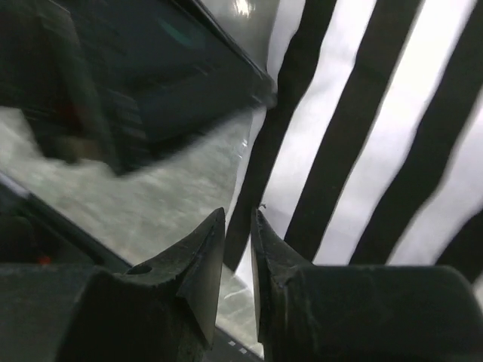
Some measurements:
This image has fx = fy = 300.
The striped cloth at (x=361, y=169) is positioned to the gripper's right.
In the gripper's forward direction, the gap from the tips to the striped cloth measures 0.030 metres.
